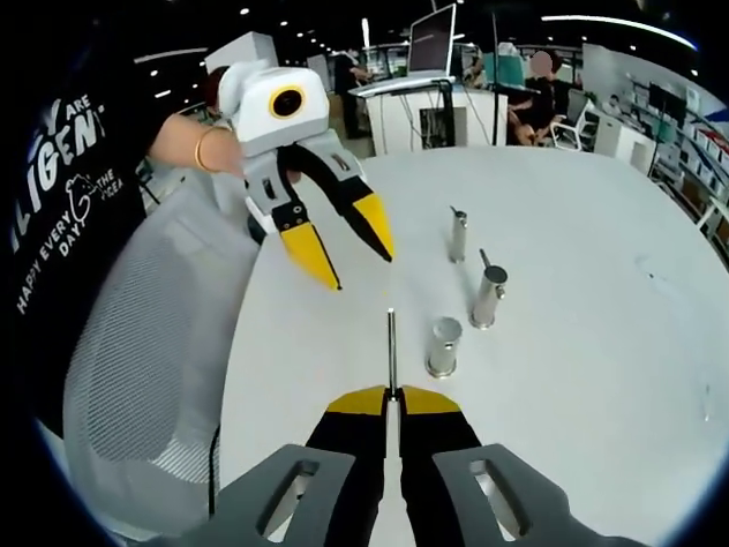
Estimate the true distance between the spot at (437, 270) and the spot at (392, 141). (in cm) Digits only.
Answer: 185.6
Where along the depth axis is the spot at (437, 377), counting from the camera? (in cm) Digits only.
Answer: 18.6
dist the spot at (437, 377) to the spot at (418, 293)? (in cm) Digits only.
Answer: 9.3
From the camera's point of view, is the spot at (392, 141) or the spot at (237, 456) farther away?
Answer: spot at (392, 141)
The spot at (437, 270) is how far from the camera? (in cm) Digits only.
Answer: 26.7
